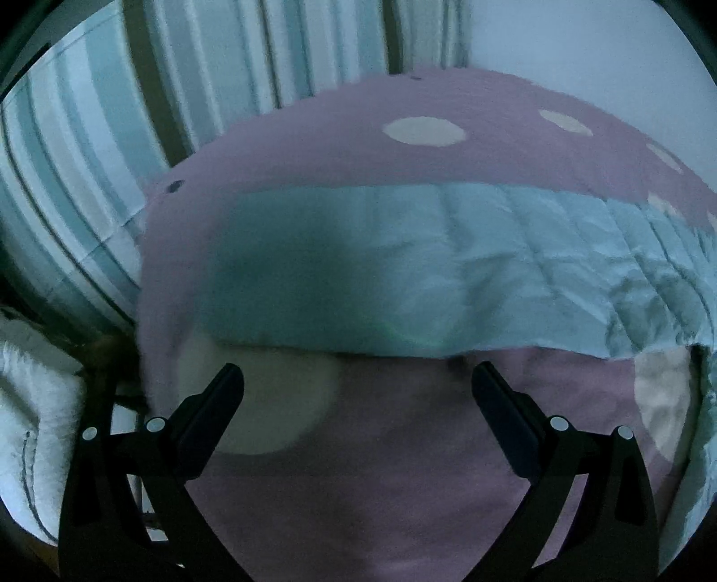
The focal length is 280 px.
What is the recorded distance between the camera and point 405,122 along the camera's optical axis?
31.3cm

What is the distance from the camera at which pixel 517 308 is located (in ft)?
0.387

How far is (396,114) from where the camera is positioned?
0.339 meters

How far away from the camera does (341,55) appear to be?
46.4 centimetres

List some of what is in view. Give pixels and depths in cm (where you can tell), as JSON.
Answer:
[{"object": "purple bed cover", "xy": [359, 493], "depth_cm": 9.4}, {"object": "white fluffy fabric", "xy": [36, 403]}, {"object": "pale blue-green quilted jacket", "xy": [448, 264], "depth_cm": 14.3}]

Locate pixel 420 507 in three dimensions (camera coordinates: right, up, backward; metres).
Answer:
(0.026, -0.089, -0.086)

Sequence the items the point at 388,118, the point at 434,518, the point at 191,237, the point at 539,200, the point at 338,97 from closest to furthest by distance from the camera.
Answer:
the point at 434,518
the point at 539,200
the point at 191,237
the point at 388,118
the point at 338,97

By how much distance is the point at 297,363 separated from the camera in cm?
13.3

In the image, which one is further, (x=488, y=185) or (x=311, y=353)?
(x=488, y=185)

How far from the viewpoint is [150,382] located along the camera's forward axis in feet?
0.454

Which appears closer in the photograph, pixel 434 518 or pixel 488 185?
pixel 434 518

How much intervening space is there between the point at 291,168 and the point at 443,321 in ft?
0.781

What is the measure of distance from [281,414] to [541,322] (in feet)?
0.432

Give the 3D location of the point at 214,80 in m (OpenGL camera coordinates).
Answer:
(-0.278, 0.416, -0.367)

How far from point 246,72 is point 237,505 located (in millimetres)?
649

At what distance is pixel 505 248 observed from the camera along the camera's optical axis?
0.143 m

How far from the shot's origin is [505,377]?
0.114 metres

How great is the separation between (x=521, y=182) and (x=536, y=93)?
0.506 metres
